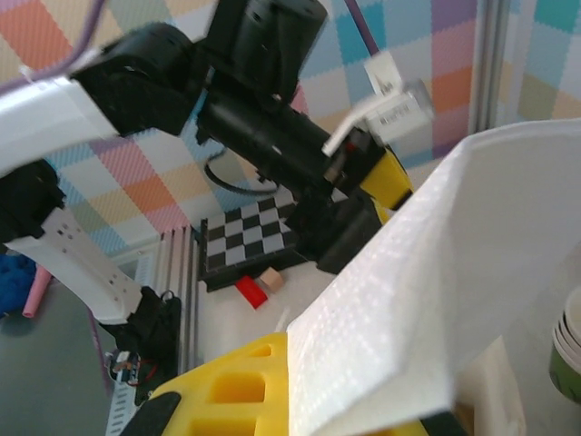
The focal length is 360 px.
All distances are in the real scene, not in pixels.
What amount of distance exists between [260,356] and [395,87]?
21.4 cm

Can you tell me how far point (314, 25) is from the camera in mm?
235

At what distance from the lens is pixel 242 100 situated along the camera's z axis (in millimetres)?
271

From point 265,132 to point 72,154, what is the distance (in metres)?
0.596

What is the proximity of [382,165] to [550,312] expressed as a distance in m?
0.385

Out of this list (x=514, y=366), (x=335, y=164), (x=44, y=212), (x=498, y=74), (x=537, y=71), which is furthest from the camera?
(x=498, y=74)

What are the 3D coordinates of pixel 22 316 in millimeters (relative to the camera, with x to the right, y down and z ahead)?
(-607, 224, 813)

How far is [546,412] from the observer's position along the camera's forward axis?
0.427 m

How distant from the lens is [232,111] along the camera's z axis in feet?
0.885

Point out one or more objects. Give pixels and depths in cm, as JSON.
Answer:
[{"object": "checkerboard mat", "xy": [250, 236], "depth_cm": 72.9}]

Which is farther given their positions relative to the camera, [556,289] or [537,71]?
[537,71]

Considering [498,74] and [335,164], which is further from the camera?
[498,74]

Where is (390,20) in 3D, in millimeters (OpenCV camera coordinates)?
(189, -359, 639)

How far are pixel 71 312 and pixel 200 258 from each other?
323 mm

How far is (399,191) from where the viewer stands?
1.091 ft

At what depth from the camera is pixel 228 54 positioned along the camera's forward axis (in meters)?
0.242

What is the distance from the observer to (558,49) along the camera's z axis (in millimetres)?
558

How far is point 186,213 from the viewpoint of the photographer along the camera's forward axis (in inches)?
33.57
